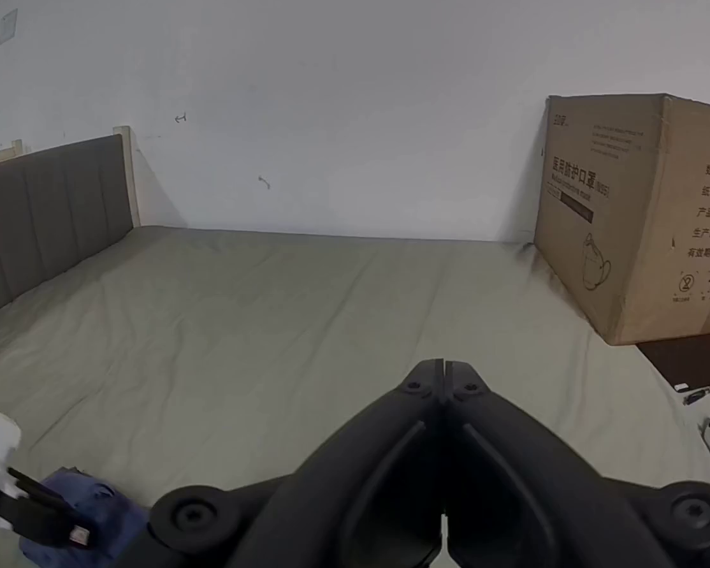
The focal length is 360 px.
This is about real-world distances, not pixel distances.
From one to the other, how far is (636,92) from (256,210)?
1.387m

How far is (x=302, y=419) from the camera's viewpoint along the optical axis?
51.8 centimetres

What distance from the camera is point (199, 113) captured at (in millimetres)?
1126

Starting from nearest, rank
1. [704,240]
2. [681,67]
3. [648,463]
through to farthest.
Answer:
1. [648,463]
2. [704,240]
3. [681,67]

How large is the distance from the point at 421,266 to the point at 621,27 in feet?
3.378

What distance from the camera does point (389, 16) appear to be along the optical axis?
2.896 feet

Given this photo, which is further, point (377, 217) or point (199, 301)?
point (377, 217)

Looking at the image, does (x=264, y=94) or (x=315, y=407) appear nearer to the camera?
(x=315, y=407)

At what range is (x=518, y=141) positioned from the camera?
3.248 feet

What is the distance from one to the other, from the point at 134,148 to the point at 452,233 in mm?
1262

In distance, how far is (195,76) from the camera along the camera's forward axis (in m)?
1.068

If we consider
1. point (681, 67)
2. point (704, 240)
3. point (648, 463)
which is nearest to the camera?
point (648, 463)

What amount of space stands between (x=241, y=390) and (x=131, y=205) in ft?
3.628

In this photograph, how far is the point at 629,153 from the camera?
51.1cm

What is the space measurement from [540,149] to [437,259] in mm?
498

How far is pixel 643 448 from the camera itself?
14.77 inches

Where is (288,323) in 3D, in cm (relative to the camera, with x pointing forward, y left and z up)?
(74.3, 13.7, -8.2)

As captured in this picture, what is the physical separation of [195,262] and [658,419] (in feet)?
3.729

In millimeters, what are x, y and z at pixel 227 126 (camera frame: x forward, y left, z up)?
(1130, 458, 508)

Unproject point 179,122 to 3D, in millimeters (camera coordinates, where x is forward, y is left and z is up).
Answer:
(1153, 667, 537)

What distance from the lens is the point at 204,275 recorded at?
0.947 metres

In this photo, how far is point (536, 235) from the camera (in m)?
1.104

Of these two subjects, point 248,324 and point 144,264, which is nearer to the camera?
point 248,324
